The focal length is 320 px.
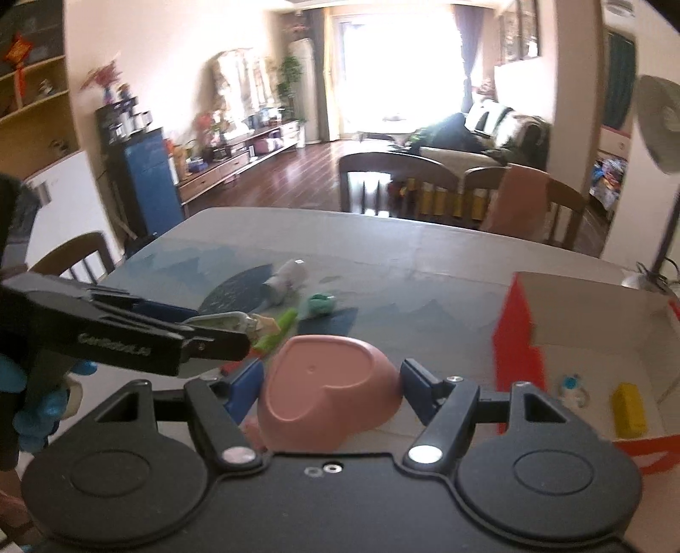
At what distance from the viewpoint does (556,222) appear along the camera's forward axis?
0.87 metres

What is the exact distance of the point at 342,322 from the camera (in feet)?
1.37

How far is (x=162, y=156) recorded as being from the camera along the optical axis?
6.783 feet

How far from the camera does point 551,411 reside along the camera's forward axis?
6.9 centimetres

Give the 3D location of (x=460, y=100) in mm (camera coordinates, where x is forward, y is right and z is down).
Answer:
(3611, 1774, -2678)

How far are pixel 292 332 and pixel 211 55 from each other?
11.903ft

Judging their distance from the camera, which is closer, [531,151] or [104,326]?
[104,326]

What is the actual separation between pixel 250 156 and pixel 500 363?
11.701 feet

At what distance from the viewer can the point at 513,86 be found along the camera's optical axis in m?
2.27

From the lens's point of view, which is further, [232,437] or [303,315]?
[303,315]

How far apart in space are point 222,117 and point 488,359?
3490mm

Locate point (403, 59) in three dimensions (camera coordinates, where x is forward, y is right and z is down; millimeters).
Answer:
(3546, 979, -3287)

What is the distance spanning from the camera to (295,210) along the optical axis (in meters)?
0.72

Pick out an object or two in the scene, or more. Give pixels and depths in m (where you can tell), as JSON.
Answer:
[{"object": "red box", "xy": [517, 340], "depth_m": 0.274}, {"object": "small bottle", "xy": [572, 391], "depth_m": 0.267}, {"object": "pink heart-shaped dish", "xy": [330, 389], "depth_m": 0.113}, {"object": "yellow block", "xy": [629, 411]}]

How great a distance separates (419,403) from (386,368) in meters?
0.02

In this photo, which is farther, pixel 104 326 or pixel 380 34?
pixel 380 34

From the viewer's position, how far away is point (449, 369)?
0.34 metres

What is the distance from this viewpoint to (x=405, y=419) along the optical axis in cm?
29.9
